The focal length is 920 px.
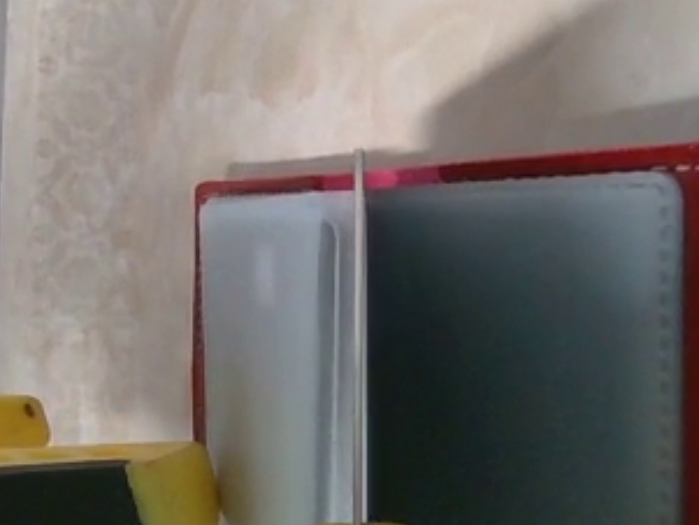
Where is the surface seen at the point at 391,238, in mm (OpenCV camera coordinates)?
(5, -3, 120)

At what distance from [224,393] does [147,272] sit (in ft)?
0.36

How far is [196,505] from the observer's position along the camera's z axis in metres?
0.17

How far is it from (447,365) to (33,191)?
15.24 inches

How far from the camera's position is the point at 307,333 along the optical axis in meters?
0.14

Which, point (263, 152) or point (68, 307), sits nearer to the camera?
point (263, 152)

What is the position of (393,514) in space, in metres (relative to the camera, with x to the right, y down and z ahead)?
(0.006, 0.033, 0.123)

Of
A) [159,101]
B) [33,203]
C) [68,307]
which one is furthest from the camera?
[33,203]

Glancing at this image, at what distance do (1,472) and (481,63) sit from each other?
96 millimetres

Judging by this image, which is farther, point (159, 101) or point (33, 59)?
point (33, 59)

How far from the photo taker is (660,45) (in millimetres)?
101

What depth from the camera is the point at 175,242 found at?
0.828ft

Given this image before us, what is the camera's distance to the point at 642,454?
0.277 ft

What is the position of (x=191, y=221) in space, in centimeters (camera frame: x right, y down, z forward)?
(-4.2, -1.1, 24.1)

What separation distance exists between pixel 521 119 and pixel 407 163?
0.03 meters

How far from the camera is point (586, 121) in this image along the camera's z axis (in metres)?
0.11

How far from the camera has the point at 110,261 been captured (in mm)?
315

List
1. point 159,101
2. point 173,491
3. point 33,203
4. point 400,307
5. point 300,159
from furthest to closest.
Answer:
point 33,203 → point 159,101 → point 300,159 → point 173,491 → point 400,307

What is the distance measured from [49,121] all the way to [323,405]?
334mm

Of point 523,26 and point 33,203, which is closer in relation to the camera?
point 523,26

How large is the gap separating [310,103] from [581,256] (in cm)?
10.0

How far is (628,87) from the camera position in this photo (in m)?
0.10

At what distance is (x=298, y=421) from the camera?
14.0cm
